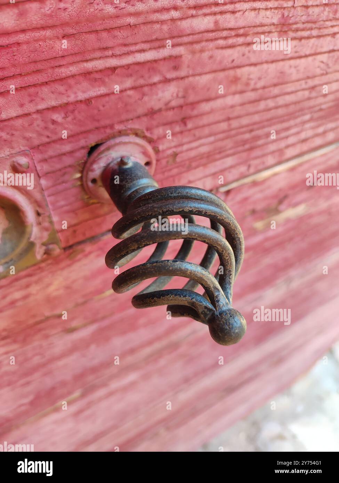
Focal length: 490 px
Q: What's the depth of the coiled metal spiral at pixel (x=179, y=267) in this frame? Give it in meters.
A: About 0.18 m
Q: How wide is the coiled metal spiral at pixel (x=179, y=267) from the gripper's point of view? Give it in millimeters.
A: About 53 mm
